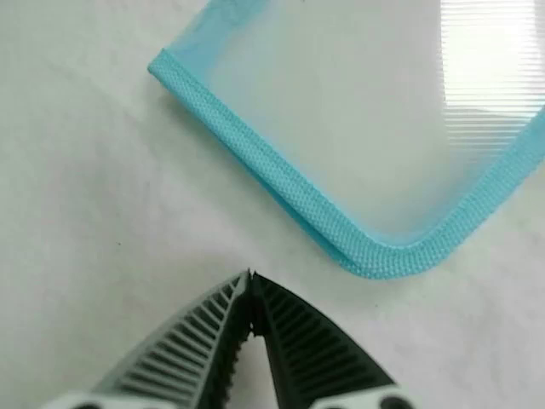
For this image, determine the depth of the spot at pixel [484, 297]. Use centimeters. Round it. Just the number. 13
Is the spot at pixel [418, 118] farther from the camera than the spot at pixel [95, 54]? Nope.
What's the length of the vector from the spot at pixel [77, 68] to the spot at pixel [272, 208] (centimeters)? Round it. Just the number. 12
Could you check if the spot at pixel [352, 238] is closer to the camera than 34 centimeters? Yep.
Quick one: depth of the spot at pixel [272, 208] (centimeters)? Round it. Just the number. 15
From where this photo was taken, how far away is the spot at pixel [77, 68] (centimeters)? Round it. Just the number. 18
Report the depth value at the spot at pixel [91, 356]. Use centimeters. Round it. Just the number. 15
